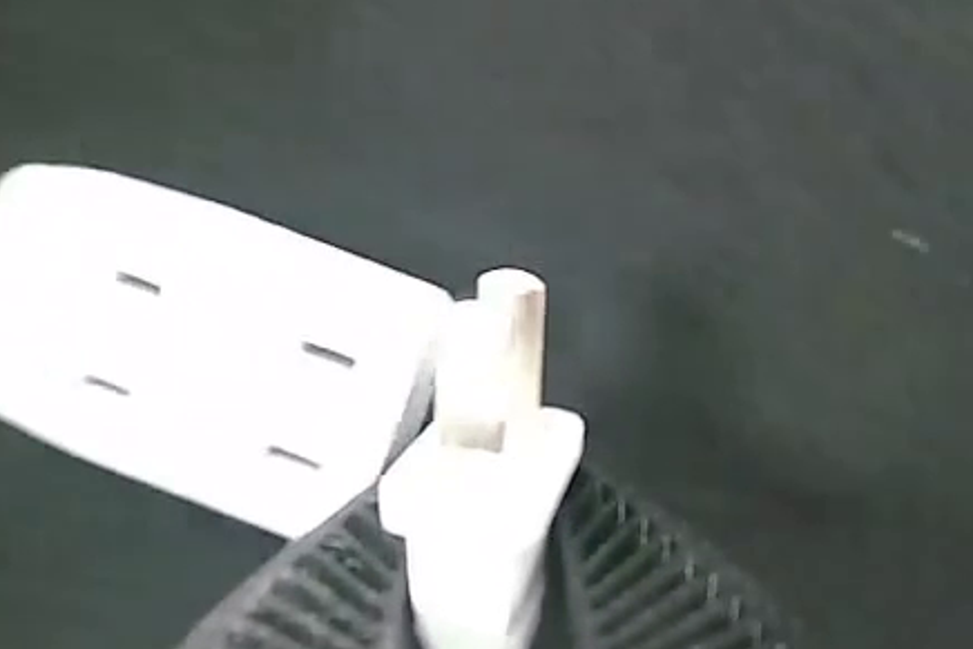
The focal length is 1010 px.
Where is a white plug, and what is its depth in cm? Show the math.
Pixel: (474, 493)
Endpoints: (383, 518), (542, 555)
Size in the image = sqrt((542 - 383)**2 + (555 - 518)**2) = 163 px
Actual size ~ 1.8 cm
Depth = focal length * actual size / size in the image = 1010 * 1.8 / 163 = 11.2 cm
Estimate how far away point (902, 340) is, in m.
0.130
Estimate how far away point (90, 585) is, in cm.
13.3
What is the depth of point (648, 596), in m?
0.100
